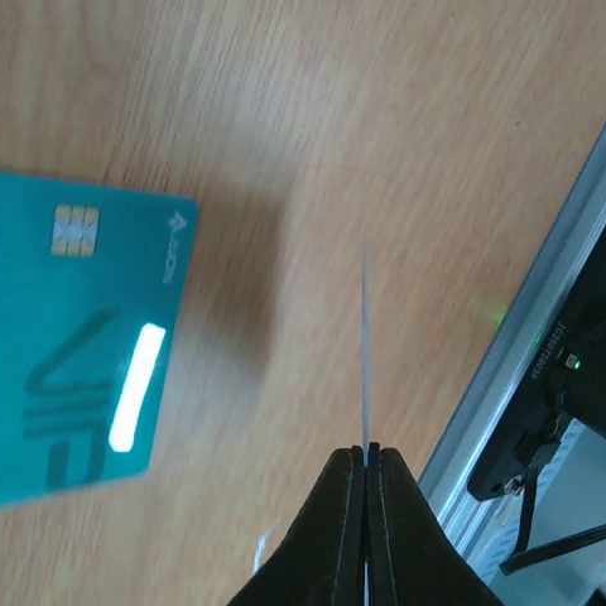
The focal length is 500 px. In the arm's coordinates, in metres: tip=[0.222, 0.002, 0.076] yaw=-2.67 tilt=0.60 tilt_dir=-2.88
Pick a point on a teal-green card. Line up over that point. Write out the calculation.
Teal-green card: at (76, 265)
Spot straight below the gripper: (236, 313)
Gap right in the image ≈ -0.034 m
Gap up in the image ≈ 0.028 m
Image right, in the arm's axes = (cos(yaw), sin(yaw)) = (cos(-2.67), sin(-2.67)) = (-0.891, -0.454)
Image up, in the arm's axes = (-sin(yaw), cos(yaw)) = (0.454, -0.891)
Move = gap right × image right + gap up × image up = -0.034 × (-0.891, -0.454) + 0.028 × (0.454, -0.891) = (0.043, -0.010) m
Goal = tip + move = (0.222, 0.002) + (0.043, -0.010) = (0.265, -0.008) m
Length of the move = √(0.043² + (-0.010)²) = 0.044 m
Already lined up (within 0.02 m)? 0.044 ≥ 0.02, so no
